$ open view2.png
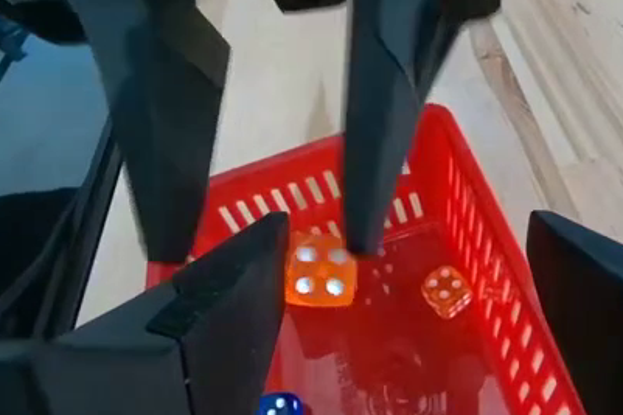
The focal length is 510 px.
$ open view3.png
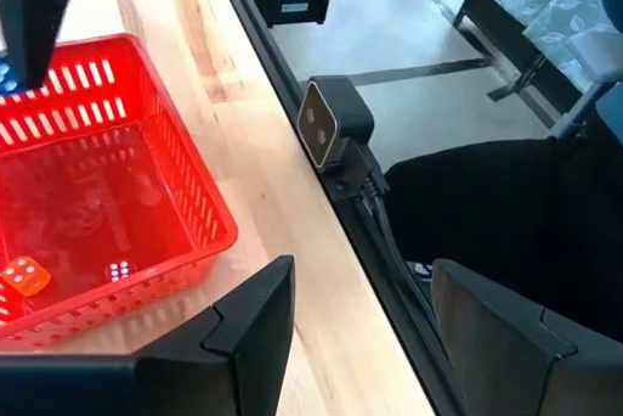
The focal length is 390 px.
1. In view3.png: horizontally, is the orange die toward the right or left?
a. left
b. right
a
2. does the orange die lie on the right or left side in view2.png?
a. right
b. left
a
